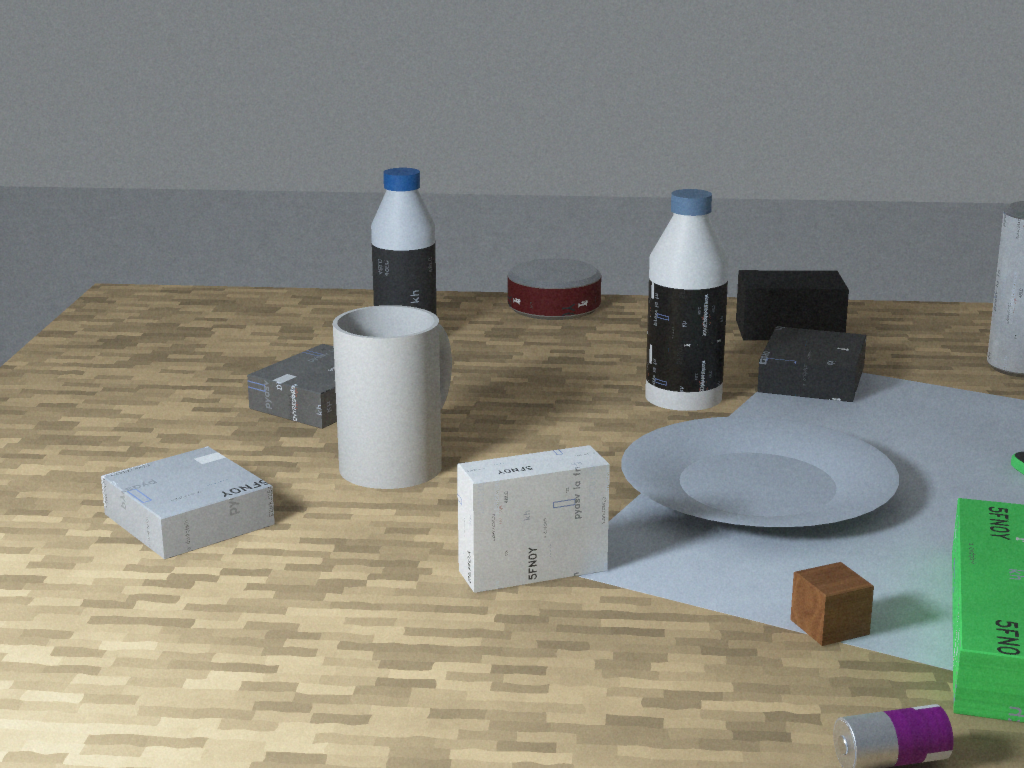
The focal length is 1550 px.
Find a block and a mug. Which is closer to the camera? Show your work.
Block: at (831, 603), depth: about 83.9 cm
Mug: at (390, 394), depth: about 102.0 cm
Depths: 83.9 < 102.0
Answer: block
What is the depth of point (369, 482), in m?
1.044
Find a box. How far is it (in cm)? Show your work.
Position in the image: (812, 364)
Endpoints: (760, 359), (862, 368)
Size in pixels = sqrt((862 - 760)^2 + (368 - 359)^2) = 102 px
Real size: about 7.7 cm
Distance from the camera = focal length * real size / size in pixels = 1550 * 7.7 / 102 = 117.0 cm
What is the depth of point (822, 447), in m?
1.081
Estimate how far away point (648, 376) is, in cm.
119.0
